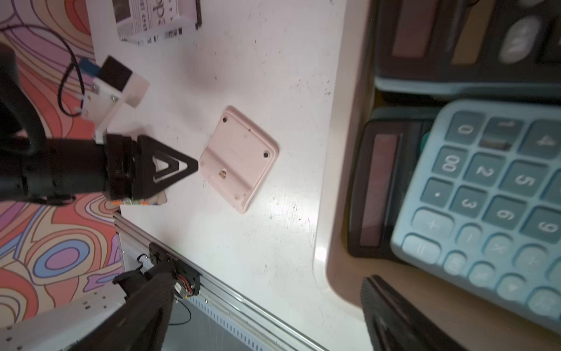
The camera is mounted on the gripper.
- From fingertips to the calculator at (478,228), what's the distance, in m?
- approximately 0.143 m
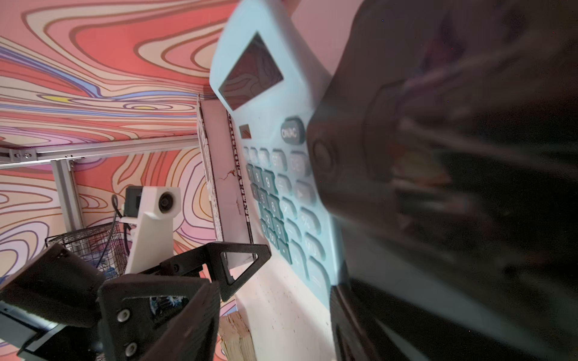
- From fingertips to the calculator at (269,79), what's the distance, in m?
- approximately 0.095 m
